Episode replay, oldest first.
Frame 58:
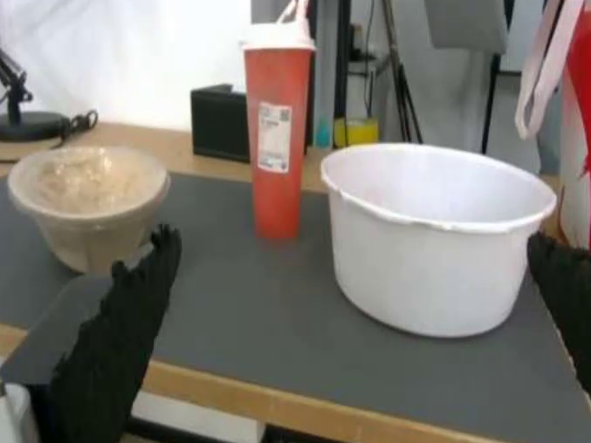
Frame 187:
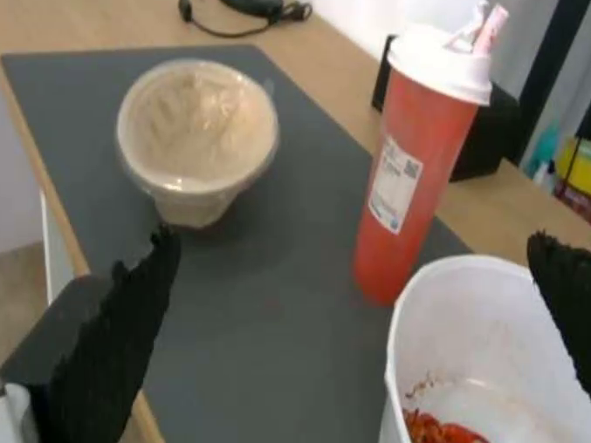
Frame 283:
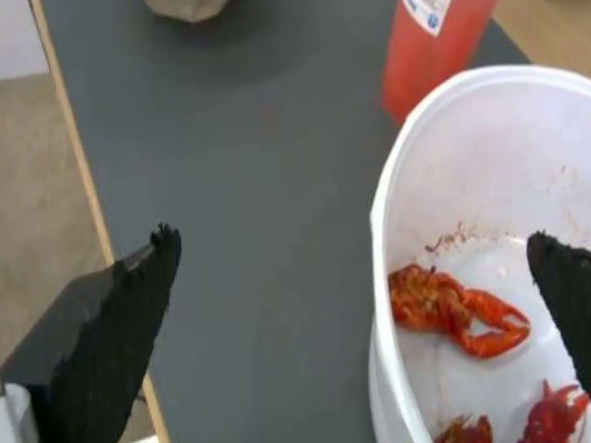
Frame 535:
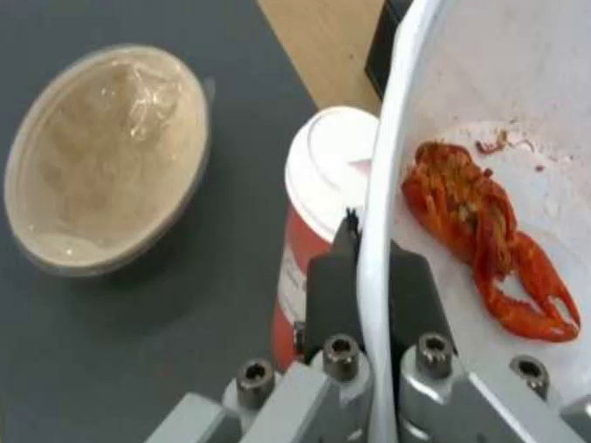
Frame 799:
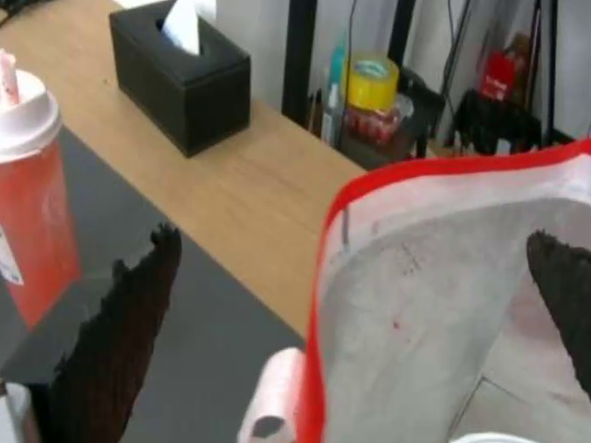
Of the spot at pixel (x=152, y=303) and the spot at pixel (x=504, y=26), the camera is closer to the spot at pixel (x=152, y=303).
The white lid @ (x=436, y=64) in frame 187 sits 317 millimeters from the camera.
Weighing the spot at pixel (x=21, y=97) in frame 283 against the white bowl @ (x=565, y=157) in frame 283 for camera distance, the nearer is the white bowl @ (x=565, y=157) in frame 283.
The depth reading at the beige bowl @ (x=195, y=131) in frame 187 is 501 millimeters.
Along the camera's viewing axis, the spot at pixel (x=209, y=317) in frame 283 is 243 millimeters out.
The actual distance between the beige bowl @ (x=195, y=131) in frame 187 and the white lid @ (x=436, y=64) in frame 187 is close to 289 millimeters.
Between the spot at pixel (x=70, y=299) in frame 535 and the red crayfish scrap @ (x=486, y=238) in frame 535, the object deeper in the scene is the spot at pixel (x=70, y=299) in frame 535.
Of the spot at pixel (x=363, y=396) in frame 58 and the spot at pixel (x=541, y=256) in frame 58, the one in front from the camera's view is the spot at pixel (x=541, y=256) in frame 58.
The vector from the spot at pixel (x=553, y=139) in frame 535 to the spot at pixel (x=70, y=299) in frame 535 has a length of 390 millimeters.
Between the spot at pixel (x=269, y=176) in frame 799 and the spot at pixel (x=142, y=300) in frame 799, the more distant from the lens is the spot at pixel (x=269, y=176) in frame 799.
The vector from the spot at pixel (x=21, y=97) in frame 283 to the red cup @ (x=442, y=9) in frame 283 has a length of 1394 millimeters.
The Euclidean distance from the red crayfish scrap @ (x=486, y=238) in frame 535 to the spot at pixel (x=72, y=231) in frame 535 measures 332 millimeters.
